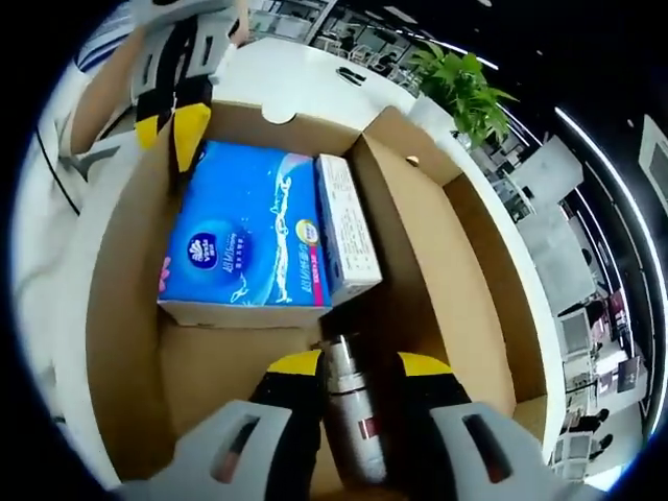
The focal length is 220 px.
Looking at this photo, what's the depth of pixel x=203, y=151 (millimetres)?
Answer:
124 mm
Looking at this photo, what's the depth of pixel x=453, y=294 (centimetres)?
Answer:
13.3 cm
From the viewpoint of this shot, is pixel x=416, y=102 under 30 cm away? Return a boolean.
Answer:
false
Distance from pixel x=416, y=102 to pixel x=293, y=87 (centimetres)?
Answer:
37.3 cm
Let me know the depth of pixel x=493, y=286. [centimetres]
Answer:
20.9 cm
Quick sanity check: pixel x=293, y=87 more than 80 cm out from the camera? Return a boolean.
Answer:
false
